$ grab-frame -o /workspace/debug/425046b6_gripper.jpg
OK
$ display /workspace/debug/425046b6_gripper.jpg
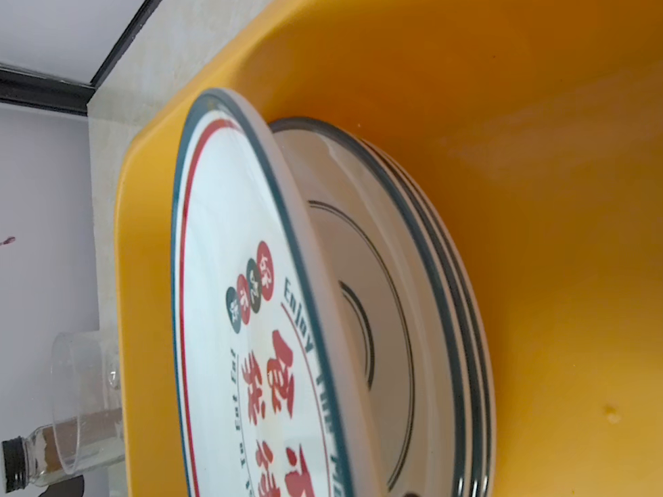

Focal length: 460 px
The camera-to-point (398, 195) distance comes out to 14 centimeters.
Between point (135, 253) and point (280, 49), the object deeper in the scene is point (135, 253).
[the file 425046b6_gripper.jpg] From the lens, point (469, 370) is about 12 centimeters away.
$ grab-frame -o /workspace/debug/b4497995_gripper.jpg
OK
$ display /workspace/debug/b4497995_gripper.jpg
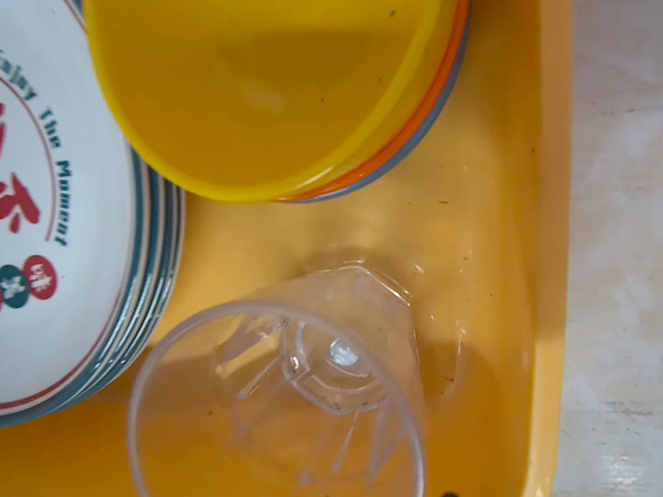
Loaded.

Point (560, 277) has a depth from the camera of 11 centimeters.
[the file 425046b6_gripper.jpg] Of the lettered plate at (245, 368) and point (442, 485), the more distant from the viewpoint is the lettered plate at (245, 368).
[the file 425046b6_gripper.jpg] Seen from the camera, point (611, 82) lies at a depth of 12 centimeters.
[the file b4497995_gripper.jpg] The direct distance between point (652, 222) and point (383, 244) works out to 11 centimeters.
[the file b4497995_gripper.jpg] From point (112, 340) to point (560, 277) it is 16 centimeters.
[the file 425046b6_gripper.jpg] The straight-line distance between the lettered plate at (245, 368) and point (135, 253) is 13 centimeters.
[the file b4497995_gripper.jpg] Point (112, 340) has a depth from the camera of 19 centimeters.
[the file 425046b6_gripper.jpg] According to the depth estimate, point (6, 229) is 61 centimeters from the camera.
